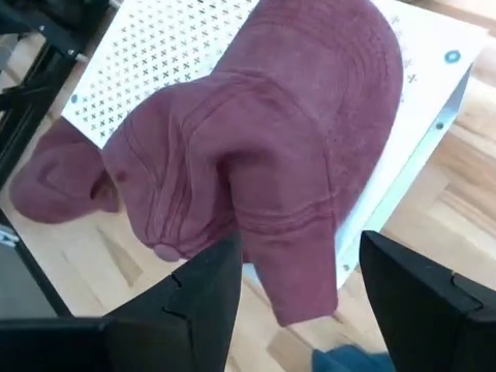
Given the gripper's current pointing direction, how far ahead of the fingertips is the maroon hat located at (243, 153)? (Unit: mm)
80 millimeters.
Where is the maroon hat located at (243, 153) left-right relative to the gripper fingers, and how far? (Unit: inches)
Left 1.0 inches.
